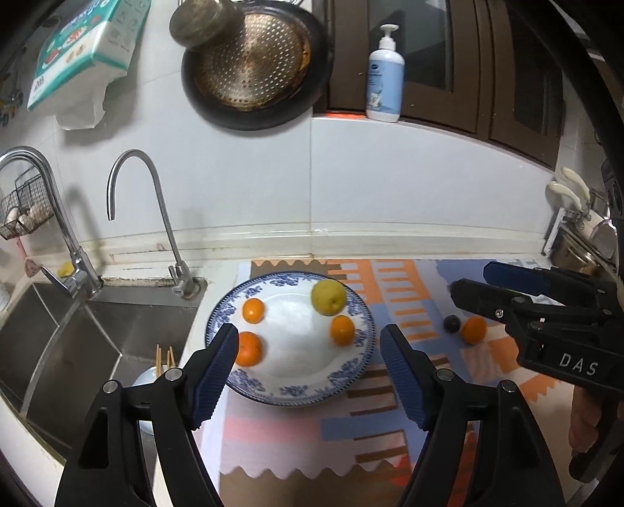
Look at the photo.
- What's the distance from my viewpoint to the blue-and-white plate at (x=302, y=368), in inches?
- Roughly 10.2 inches from the viewpoint.
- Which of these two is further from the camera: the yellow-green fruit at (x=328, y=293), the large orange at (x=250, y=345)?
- The yellow-green fruit is the more distant one.
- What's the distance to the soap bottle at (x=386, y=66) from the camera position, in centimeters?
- Maybe 26.8 centimeters.
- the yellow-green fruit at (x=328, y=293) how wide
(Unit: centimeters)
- Something like 4.7 centimeters.
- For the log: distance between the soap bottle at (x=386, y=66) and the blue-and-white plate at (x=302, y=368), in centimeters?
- It comes to 45.5 centimeters.
